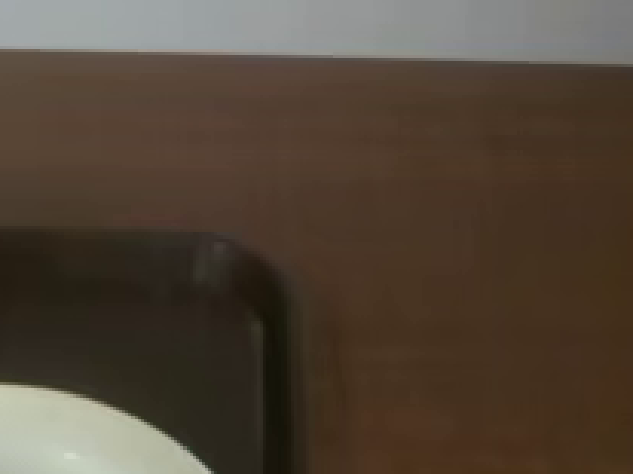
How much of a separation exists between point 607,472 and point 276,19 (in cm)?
35.9

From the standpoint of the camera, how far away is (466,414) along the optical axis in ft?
1.17

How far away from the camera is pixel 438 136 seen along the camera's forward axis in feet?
1.74

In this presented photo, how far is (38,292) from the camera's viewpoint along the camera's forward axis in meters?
0.40

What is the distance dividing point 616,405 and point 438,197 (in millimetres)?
146

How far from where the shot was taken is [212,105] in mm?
550

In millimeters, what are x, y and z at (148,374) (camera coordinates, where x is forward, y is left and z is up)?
(360, 62, -49)

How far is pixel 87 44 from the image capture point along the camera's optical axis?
608 millimetres

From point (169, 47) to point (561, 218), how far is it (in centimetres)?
27.2

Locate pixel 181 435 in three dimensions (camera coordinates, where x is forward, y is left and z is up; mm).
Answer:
(337, 46, -66)

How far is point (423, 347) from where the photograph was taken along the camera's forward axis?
0.39 meters

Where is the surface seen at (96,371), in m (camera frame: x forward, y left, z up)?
(0.359, 0.081, -0.048)

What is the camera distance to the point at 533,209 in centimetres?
47.5

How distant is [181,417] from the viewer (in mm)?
343

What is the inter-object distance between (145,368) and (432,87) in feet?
0.95

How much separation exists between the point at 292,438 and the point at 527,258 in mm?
157

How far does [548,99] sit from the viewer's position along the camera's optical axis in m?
0.58
